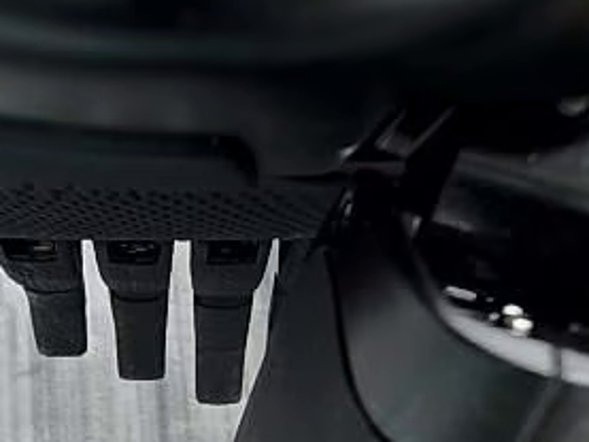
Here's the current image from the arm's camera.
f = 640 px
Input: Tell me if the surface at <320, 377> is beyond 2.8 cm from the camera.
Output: yes
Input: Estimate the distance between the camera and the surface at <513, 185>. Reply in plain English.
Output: Depth: 6 cm.
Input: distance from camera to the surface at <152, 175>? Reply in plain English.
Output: Approximately 6 cm.
